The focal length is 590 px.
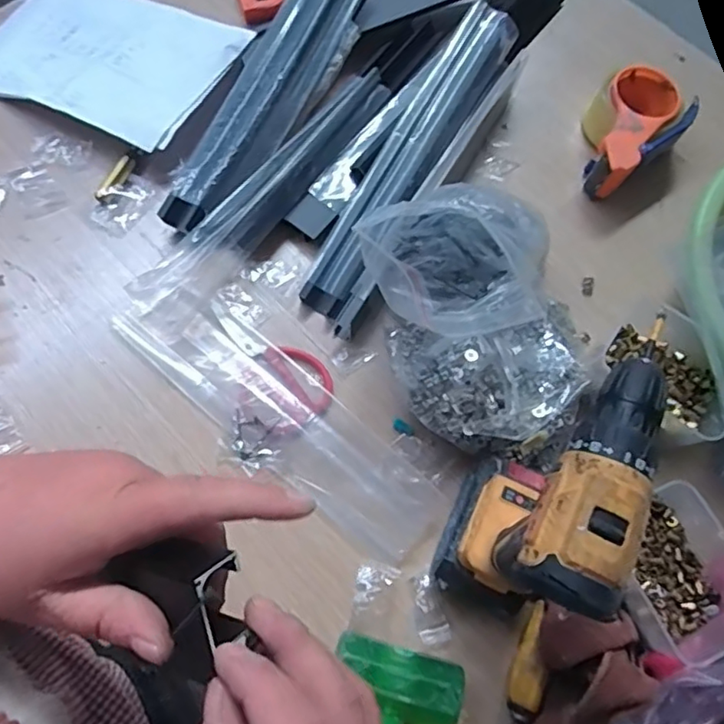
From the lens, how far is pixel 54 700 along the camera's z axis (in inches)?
10.72

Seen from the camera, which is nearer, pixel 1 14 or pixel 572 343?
pixel 572 343

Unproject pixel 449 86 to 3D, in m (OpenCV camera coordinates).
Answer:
(0.098, -0.307, 0.655)

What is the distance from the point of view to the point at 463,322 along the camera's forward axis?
0.508 meters

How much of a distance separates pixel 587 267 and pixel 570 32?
1.157 ft

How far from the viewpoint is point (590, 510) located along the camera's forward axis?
0.988 feet

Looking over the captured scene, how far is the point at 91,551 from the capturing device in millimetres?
220

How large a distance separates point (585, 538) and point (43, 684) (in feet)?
0.896

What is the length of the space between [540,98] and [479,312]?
39.9 cm

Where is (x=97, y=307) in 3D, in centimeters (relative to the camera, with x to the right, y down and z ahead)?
(-27.9, -5.8, 62.1)

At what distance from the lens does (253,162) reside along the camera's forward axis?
25.32 inches

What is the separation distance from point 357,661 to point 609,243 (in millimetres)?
514

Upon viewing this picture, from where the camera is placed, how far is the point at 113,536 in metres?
0.221

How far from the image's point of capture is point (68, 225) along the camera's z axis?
0.658 m

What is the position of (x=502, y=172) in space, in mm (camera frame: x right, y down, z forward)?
(168, -226, 700)

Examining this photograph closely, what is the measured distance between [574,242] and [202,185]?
16.46 inches

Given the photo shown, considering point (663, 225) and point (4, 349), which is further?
point (663, 225)

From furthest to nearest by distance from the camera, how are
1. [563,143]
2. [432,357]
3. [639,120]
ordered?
[563,143] > [639,120] > [432,357]

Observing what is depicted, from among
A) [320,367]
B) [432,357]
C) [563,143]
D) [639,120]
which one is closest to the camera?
[432,357]

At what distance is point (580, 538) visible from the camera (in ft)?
0.978

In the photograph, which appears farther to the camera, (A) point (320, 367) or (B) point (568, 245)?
(B) point (568, 245)

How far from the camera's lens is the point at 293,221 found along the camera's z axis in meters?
0.646

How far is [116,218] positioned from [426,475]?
1.434 ft
